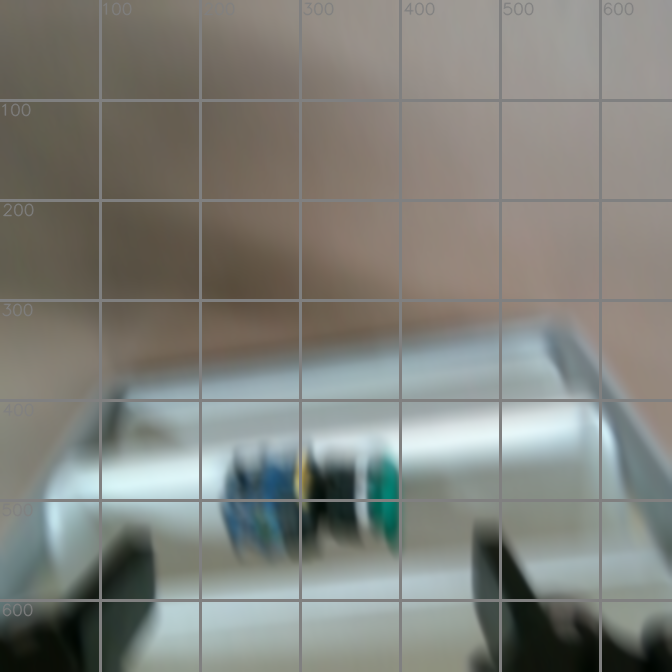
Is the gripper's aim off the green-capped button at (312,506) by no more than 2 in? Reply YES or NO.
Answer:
YES
